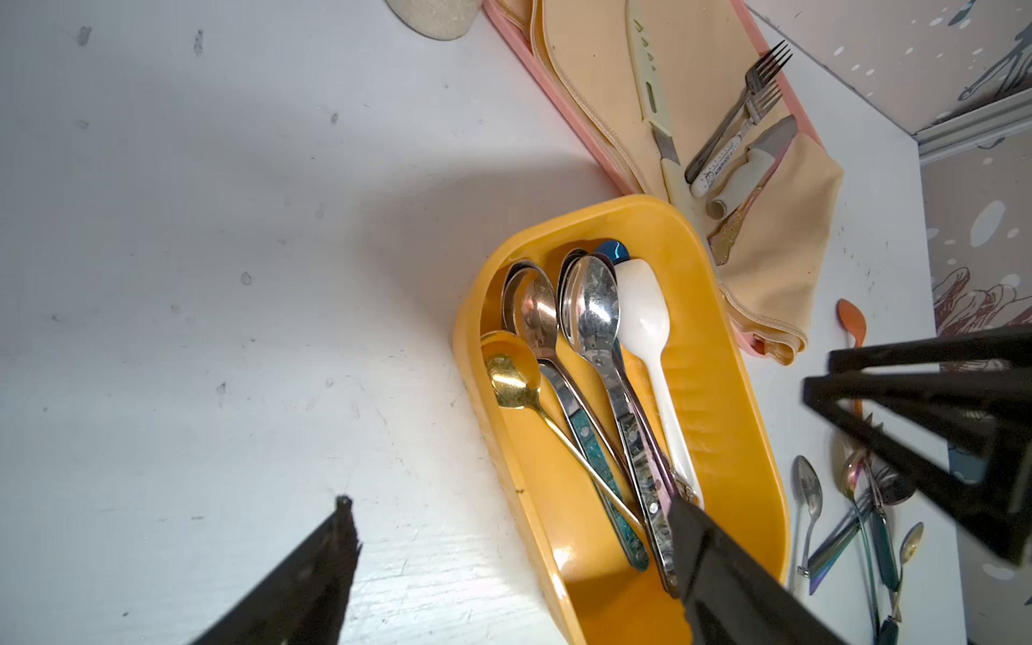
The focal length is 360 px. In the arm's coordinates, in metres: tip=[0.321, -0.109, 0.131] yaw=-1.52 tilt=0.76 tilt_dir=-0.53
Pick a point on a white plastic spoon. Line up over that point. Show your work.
White plastic spoon: pixel (643, 319)
Going straight down, the gripper lands at: (414, 443)
Error right in the image ≈ 0.143 m
Error up in the image ≈ 0.069 m
Image right, in the arm's axes = (cos(yaw), sin(yaw)) = (cos(-1.52), sin(-1.52)) = (0.051, -0.999)
Image up, in the arm's axes = (-sin(yaw), cos(yaw)) = (0.999, 0.051)
Move = error right * image right + error up * image up = 0.143 * (0.051, -0.999) + 0.069 * (0.999, 0.051) = (0.076, -0.139) m
New position = tip + move = (0.321, -0.109) + (0.076, -0.139) = (0.397, -0.248) m
Distance to move = sqrt(0.076^2 + (-0.139)^2) = 0.158 m
Lined up already (within 0.02 m)? 0.158 >= 0.02, so no
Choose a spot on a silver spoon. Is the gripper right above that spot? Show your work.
Silver spoon: pixel (593, 306)
Going straight down, the gripper lands at: (414, 443)
Error right in the image ≈ 0.100 m
Error up in the image ≈ 0.074 m
Image right, in the arm's axes = (cos(yaw), sin(yaw)) = (cos(-1.52), sin(-1.52)) = (0.051, -0.999)
Image up, in the arm's axes = (-sin(yaw), cos(yaw)) = (0.999, 0.051)
Move = error right * image right + error up * image up = 0.100 * (0.051, -0.999) + 0.074 * (0.999, 0.051) = (0.079, -0.096) m
New position = tip + move = (0.321, -0.109) + (0.079, -0.096) = (0.400, -0.205) m
Distance to move = sqrt(0.079^2 + (-0.096)^2) = 0.124 m
Lined up (within 0.02 m)? 0.124 >= 0.02, so no
